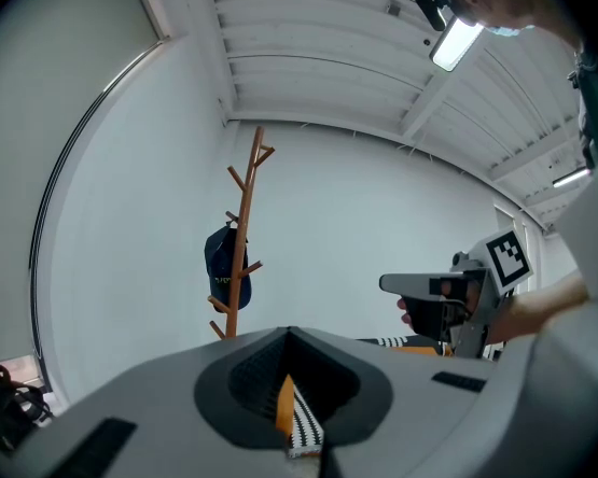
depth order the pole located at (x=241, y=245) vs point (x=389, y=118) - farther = point (x=389, y=118)
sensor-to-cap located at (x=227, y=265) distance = 48 cm
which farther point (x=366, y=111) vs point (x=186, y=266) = point (x=366, y=111)
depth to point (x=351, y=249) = 144 cm
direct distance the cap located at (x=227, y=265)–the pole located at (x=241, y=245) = 8 cm
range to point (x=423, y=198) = 168 cm
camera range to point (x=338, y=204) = 153 cm
